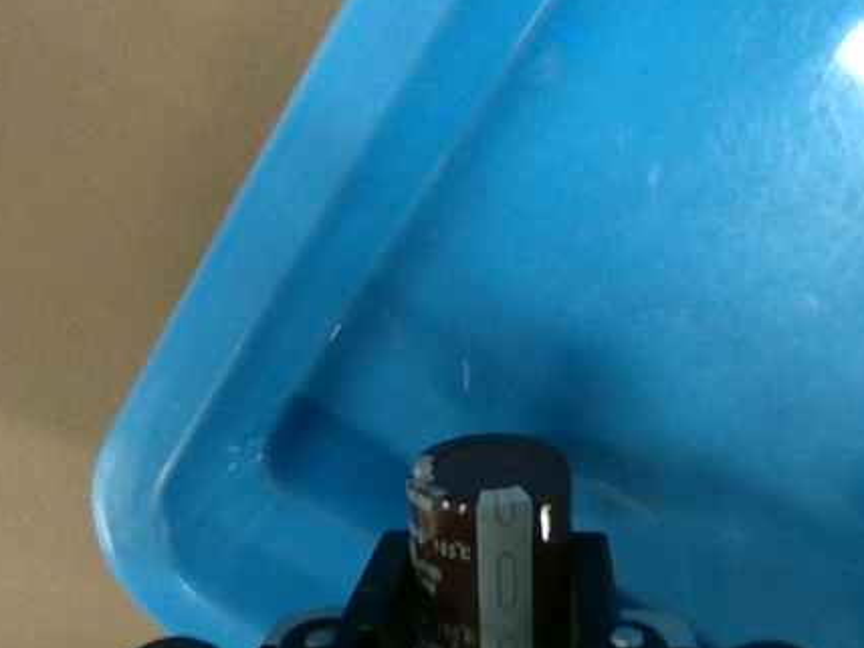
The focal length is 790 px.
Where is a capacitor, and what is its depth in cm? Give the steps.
Pixel: (487, 493)
Endpoints: (416, 582), (570, 582)
Apparent span = 570 − 416 = 154 px
Actual span ≈ 2.7 cm
Depth = focal length × actual span / apparent span = 790 × 2.7 / 154 = 13.9 cm
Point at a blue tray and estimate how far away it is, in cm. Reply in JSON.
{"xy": [729, 158], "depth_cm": 14.6}
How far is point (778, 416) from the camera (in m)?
0.166
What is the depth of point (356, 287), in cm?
15.9
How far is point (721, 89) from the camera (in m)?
0.142
